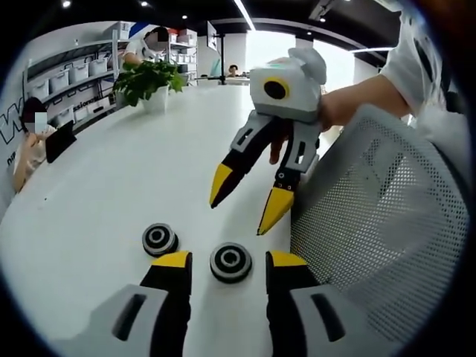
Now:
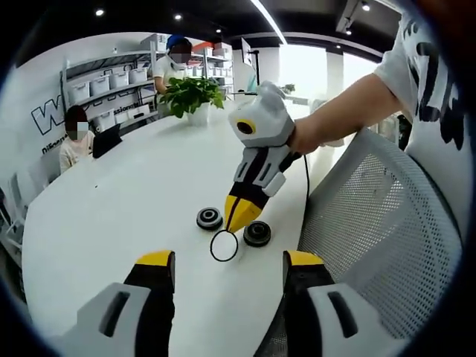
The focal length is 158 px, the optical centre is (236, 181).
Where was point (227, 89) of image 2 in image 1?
[190, 76]
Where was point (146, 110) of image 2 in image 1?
[106, 103]
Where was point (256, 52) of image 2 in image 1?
[222, 36]
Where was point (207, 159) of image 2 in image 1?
[160, 152]
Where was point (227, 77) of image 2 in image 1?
[190, 64]
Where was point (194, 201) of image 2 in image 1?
[141, 213]
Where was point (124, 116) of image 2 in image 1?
[84, 112]
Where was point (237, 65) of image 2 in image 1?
[201, 50]
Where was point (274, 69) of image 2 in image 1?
[239, 55]
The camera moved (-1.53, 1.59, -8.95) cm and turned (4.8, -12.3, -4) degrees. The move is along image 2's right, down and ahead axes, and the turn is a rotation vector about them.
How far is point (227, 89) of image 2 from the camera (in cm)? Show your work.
Same point in image 1: (190, 76)
Lens distortion: too large to triangulate
Estimated depth ≈ 383.9 cm
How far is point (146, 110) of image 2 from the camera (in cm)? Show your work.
Same point in image 1: (106, 103)
Lens distortion: too large to triangulate
Estimated depth ≈ 215.8 cm
